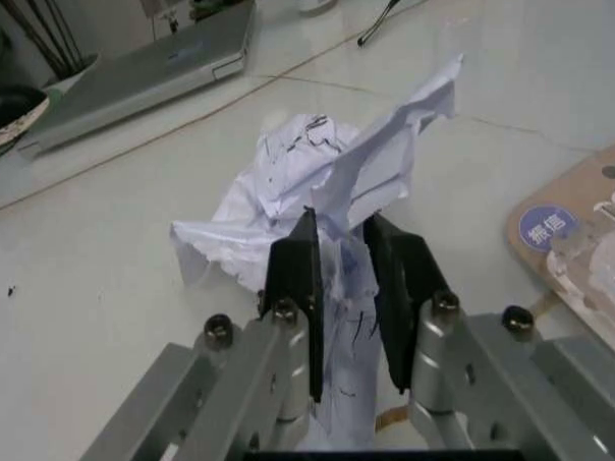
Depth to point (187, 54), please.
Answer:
41.8 cm
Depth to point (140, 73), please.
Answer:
43.3 cm
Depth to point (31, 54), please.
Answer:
220.5 cm
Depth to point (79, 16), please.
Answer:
205.2 cm
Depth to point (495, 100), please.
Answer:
22.4 cm
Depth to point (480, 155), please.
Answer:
19.8 cm
